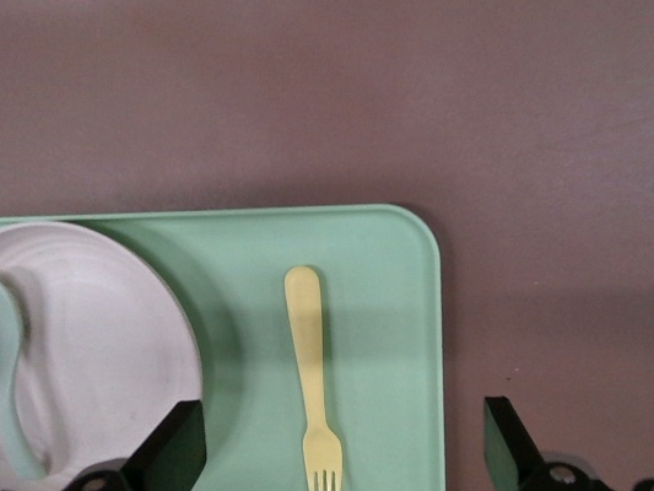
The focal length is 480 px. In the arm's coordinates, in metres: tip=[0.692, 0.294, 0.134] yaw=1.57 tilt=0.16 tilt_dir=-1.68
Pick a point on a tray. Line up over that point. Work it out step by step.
Tray: at (385, 306)
Where the gripper would land: (390, 308)
Gap right in the image ~ -0.002 m
Gap up in the image ~ 0.001 m
Image right, in the arm's axes = (cos(yaw), sin(yaw)) = (cos(1.57), sin(1.57)) = (0.001, 1.000)
Image up, in the arm's axes = (-sin(yaw), cos(yaw)) = (-1.000, 0.001)
Move = gap right * image right + gap up * image up = -0.002 * (0.001, 1.000) + 0.001 * (-1.000, 0.001) = (-0.001, -0.002) m
New position = tip + move = (0.692, 0.294) + (-0.001, -0.002) = (0.691, 0.292) m
Distance to move = sqrt((-0.001)**2 + (-0.002)**2) = 0.002 m
Already lined up (within 0.02 m)? 0.002 < 0.02, so yes
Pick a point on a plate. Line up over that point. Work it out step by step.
Plate: at (92, 343)
Where the gripper would land: (390, 308)
Gap right in the image ~ -0.203 m
Gap up in the image ~ -0.028 m
Image right, in the arm's axes = (cos(yaw), sin(yaw)) = (cos(1.57), sin(1.57)) = (0.001, 1.000)
Image up, in the arm's axes = (-sin(yaw), cos(yaw)) = (-1.000, 0.001)
Move = gap right * image right + gap up * image up = -0.203 * (0.001, 1.000) + (-0.028) * (-1.000, 0.001) = (0.028, -0.203) m
New position = tip + move = (0.692, 0.294) + (0.028, -0.203) = (0.720, 0.091) m
Distance to move = sqrt(0.028**2 + (-0.203)**2) = 0.205 m
Already lined up (within 0.02 m)? 0.205 >= 0.02, so no
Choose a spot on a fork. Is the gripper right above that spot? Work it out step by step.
Fork: at (313, 384)
Where the gripper would land: (390, 308)
Gap right in the image ~ -0.049 m
Gap up in the image ~ -0.051 m
Image right, in the arm's axes = (cos(yaw), sin(yaw)) = (cos(1.57), sin(1.57)) = (0.001, 1.000)
Image up, in the arm's axes = (-sin(yaw), cos(yaw)) = (-1.000, 0.001)
Move = gap right * image right + gap up * image up = -0.049 * (0.001, 1.000) + (-0.051) * (-1.000, 0.001) = (0.051, -0.049) m
New position = tip + move = (0.692, 0.294) + (0.051, -0.049) = (0.743, 0.245) m
Distance to move = sqrt(0.051**2 + (-0.049)**2) = 0.071 m
Lined up (within 0.02 m)? 0.071 >= 0.02, so no
